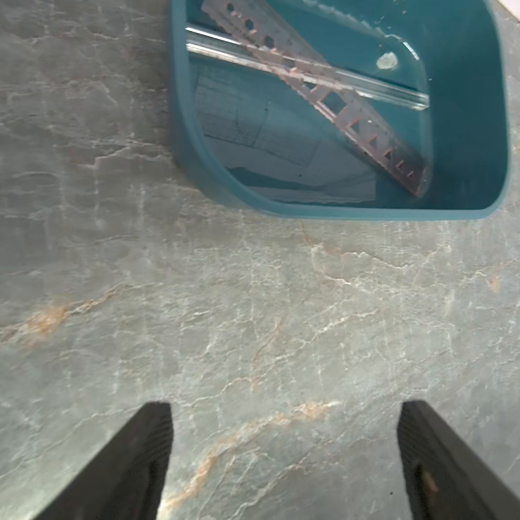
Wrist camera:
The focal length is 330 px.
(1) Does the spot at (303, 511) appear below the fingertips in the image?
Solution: Yes
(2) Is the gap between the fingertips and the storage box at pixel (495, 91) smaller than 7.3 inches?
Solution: No
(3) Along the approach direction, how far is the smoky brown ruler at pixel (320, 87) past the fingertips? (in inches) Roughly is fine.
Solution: 8 inches
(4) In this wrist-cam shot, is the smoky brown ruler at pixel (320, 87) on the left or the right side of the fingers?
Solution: Right
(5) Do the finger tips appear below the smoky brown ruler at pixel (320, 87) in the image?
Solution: Yes
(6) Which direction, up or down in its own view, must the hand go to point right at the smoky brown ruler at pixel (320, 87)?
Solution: Up
